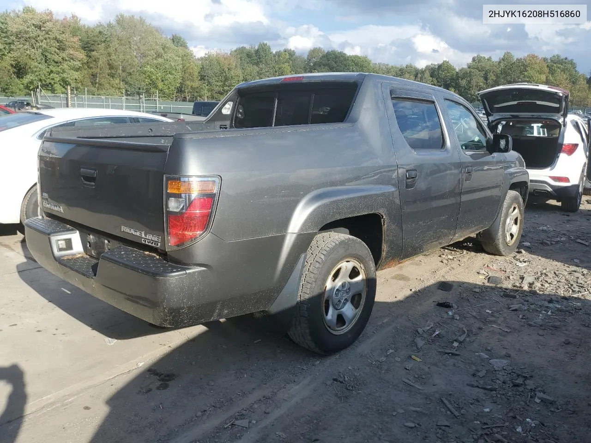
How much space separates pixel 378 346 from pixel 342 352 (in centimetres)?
31

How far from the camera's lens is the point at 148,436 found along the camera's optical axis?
2.83m

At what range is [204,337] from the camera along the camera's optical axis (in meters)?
4.08

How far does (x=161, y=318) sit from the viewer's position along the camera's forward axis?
9.52ft

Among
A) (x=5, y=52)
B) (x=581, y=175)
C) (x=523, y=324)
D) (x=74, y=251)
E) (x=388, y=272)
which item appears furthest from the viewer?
(x=5, y=52)

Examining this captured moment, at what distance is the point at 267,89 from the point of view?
4.80 metres

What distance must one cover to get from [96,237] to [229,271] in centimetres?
107

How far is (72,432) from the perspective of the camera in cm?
286

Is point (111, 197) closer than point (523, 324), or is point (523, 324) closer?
point (111, 197)

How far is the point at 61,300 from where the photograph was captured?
185 inches

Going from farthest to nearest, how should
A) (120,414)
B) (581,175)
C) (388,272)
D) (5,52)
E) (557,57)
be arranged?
(557,57)
(5,52)
(581,175)
(388,272)
(120,414)

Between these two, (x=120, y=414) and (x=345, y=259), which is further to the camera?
(x=345, y=259)

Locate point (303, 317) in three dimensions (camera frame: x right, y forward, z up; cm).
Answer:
(5, 345, -64)

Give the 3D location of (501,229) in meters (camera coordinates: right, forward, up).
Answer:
(2.42, 6.11, -0.09)

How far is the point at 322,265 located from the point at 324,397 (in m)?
0.84

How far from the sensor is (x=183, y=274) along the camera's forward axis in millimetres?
2822

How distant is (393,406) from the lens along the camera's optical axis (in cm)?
319

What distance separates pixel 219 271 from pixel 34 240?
1.66m

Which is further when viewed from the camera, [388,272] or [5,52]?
[5,52]

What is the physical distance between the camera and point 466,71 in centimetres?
6125

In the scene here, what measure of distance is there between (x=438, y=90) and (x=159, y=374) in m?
3.55

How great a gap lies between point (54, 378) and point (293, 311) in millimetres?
1639

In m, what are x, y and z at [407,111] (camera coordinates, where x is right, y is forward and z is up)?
(0.95, 4.39, 0.93)
